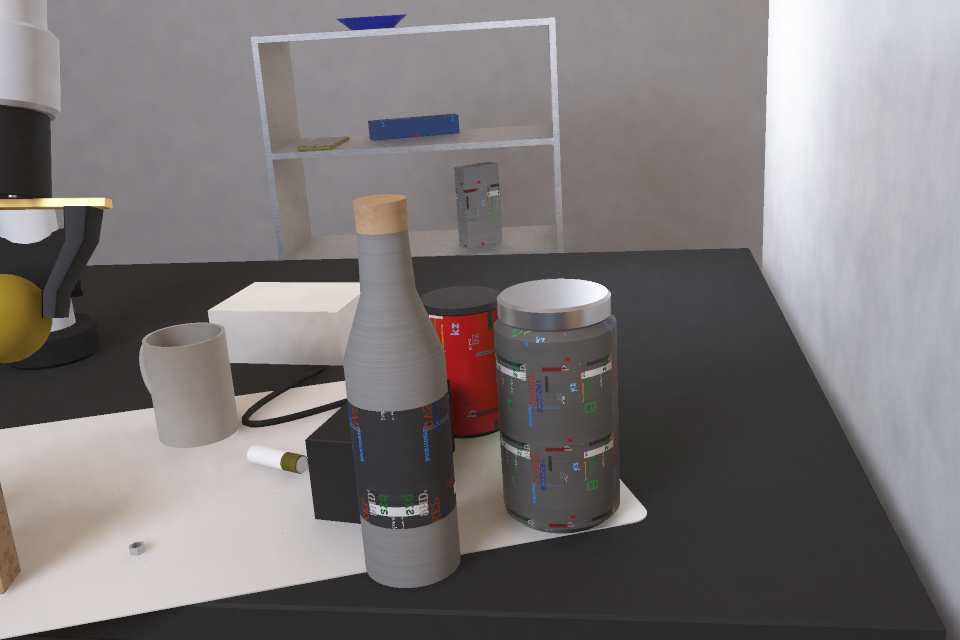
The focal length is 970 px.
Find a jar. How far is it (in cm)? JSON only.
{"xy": [558, 404], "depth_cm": 59.7}
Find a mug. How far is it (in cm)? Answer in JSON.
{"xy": [190, 384], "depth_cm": 78.4}
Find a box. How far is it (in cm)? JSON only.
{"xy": [288, 322], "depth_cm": 96.9}
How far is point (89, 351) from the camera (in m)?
1.04
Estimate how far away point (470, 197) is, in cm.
206.4
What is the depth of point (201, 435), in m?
0.80
